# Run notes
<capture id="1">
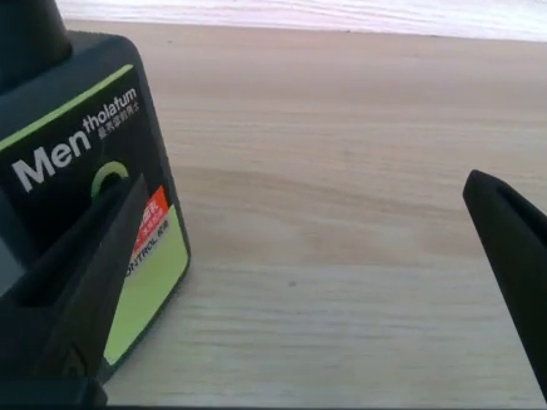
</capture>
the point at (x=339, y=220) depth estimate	18.8 centimeters
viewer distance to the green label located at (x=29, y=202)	9.3 centimeters
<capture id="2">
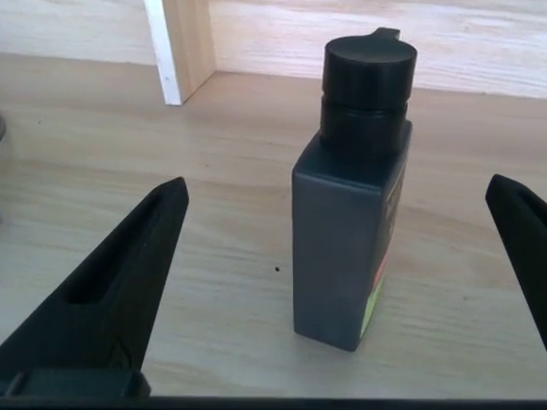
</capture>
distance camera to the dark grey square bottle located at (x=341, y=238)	13.5 centimeters
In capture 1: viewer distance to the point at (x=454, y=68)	32.3 centimeters
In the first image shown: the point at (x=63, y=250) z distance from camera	8.6 centimeters
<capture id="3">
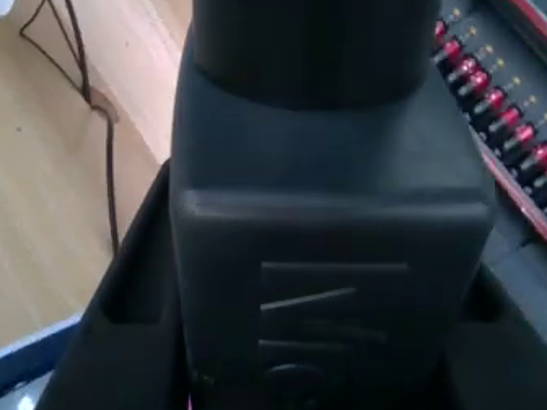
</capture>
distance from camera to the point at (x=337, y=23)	6.0 centimeters
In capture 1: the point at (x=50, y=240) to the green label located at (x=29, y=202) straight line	1.2 centimeters
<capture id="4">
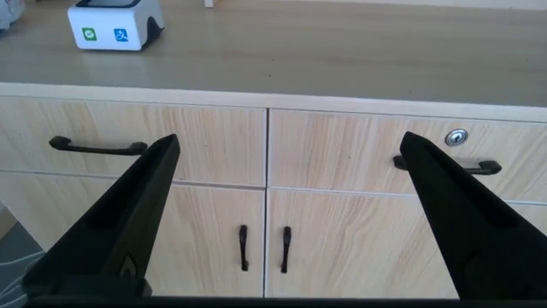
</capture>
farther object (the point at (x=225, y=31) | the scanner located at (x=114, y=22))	the point at (x=225, y=31)
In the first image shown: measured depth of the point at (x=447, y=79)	30.7 centimeters
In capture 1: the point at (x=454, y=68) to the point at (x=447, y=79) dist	2.5 centimeters
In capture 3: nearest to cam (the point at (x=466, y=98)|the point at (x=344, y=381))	the point at (x=344, y=381)
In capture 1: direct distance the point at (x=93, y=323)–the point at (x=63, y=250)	1.7 centimeters
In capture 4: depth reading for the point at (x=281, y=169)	36.4 centimeters
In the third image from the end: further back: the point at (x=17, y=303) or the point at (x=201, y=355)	the point at (x=17, y=303)
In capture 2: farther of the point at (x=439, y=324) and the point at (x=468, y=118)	the point at (x=468, y=118)
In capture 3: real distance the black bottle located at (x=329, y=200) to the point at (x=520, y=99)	190.0 centimeters
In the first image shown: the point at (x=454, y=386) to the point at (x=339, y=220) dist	8.1 centimeters
